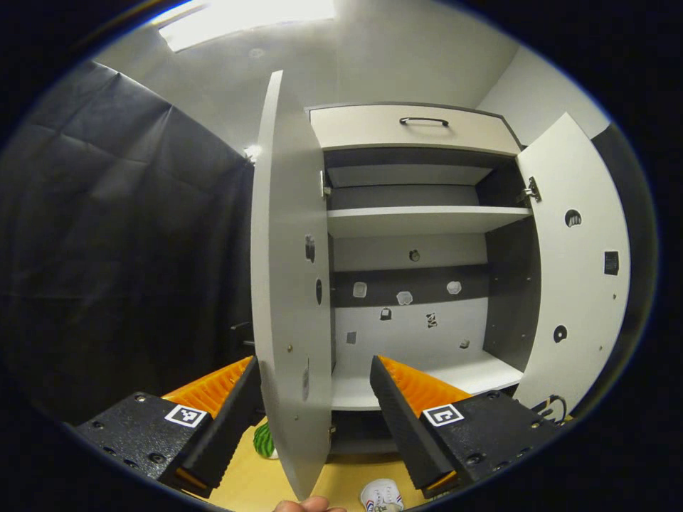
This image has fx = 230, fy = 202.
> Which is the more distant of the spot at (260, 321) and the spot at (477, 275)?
I think the spot at (477, 275).
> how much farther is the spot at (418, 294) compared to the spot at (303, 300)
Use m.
Roughly 0.390 m farther from the camera.
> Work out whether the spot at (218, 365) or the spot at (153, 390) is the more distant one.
The spot at (218, 365) is farther.
